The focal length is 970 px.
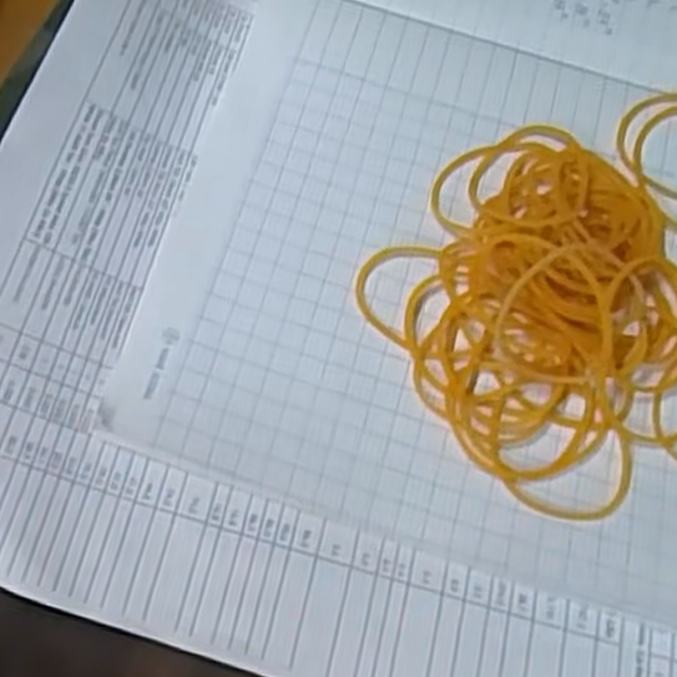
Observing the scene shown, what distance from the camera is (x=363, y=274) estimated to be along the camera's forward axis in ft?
1.006

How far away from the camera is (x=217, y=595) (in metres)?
0.284

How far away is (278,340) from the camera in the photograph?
30.0cm

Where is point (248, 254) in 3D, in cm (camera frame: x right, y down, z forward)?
(-2.8, -2.7, 30.5)

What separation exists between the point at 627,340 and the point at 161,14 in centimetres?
18.1

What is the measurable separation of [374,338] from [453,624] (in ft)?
0.268

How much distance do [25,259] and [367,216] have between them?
107mm

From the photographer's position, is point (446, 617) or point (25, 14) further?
point (25, 14)

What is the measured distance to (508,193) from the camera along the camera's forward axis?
1.038ft

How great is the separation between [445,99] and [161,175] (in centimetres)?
9.9

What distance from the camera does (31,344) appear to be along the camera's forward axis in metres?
0.280

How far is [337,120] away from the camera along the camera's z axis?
0.319m

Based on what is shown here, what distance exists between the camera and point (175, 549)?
0.936ft

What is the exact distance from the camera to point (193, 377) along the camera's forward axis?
292 mm

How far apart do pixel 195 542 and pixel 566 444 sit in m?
0.112

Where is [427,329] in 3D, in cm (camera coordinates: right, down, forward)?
(2.7, -0.4, 30.5)

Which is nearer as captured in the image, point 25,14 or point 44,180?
point 44,180

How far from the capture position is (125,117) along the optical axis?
302 millimetres

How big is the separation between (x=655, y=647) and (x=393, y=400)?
96 mm

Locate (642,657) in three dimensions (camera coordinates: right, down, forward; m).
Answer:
(0.083, 0.084, 0.291)
